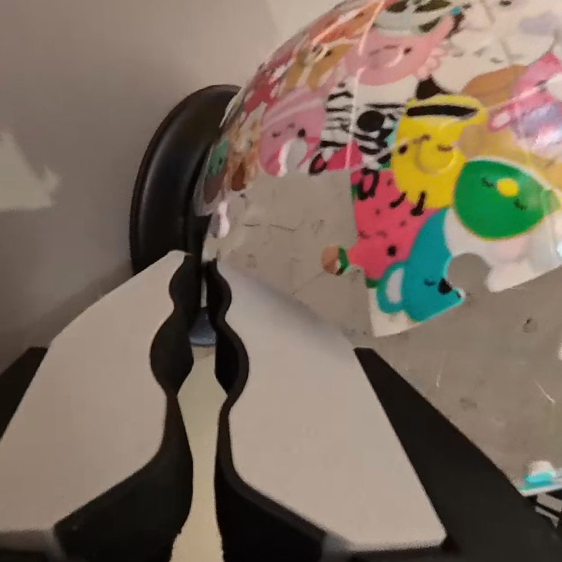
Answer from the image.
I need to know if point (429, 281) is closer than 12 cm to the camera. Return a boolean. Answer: true
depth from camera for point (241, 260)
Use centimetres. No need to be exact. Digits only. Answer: 10
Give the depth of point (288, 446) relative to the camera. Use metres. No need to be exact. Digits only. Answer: 0.08
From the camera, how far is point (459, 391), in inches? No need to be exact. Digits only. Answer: 4
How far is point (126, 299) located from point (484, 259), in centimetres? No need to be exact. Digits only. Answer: 7
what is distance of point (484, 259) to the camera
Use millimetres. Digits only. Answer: 82
